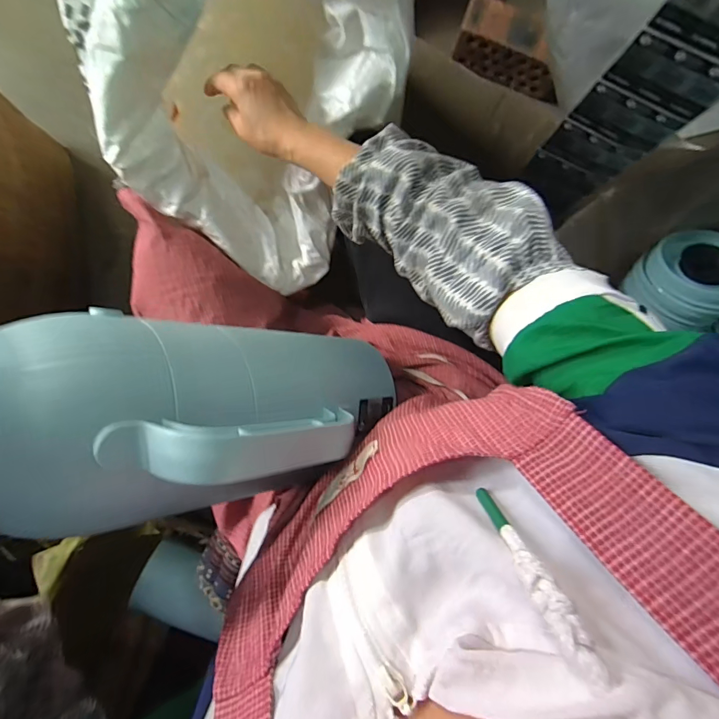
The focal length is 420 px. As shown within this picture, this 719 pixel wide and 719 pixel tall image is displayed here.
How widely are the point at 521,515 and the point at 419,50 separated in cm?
94.9

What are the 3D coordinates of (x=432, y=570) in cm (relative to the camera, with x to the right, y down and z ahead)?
(3.3, 9.6, 19.1)

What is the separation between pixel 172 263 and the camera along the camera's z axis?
17.81 inches

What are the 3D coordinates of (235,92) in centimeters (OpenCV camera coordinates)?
(-11.8, -25.6, 40.1)

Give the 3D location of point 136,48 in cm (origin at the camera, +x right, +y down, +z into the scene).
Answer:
(-20.7, -28.9, 39.0)

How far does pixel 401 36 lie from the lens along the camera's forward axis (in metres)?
0.415

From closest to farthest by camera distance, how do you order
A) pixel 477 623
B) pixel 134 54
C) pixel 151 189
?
pixel 477 623 < pixel 134 54 < pixel 151 189

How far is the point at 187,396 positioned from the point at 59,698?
9.57 inches

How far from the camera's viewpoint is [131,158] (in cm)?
43.4

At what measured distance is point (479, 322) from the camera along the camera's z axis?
28.4cm

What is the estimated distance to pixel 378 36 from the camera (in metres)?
0.423

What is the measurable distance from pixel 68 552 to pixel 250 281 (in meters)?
0.562

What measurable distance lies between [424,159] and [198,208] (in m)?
0.280

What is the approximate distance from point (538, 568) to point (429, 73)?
3.217 feet

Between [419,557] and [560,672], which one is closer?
[560,672]

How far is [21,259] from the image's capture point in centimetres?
65.4

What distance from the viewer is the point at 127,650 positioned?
34.85 inches

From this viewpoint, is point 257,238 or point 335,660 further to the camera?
point 257,238

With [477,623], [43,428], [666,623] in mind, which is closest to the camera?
[666,623]

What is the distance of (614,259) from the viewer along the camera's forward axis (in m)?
0.638

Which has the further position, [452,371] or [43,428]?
[452,371]

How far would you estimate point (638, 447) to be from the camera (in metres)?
0.171

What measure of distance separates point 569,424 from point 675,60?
1.252 feet
